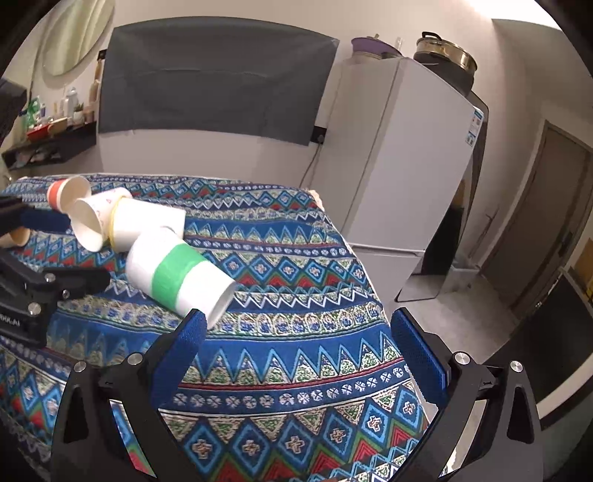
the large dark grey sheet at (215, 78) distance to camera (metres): 0.767
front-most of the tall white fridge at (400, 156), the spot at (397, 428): spot at (397, 428)
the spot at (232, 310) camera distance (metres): 0.221
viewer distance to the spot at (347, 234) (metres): 0.808
